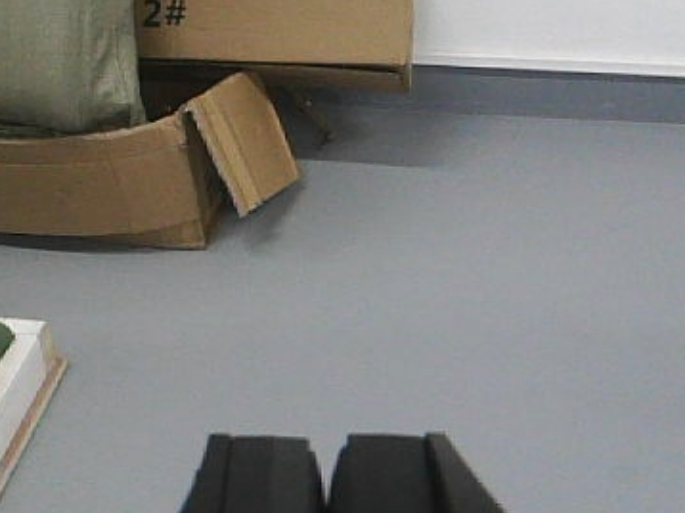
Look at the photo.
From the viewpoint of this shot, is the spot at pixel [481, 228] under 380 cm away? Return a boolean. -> True
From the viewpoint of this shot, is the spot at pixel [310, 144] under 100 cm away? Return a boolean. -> False
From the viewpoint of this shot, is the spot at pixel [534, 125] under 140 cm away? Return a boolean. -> False
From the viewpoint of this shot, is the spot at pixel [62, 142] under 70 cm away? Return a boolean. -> False
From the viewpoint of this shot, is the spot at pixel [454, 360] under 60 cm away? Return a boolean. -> False
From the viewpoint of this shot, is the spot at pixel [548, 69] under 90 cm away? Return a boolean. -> False
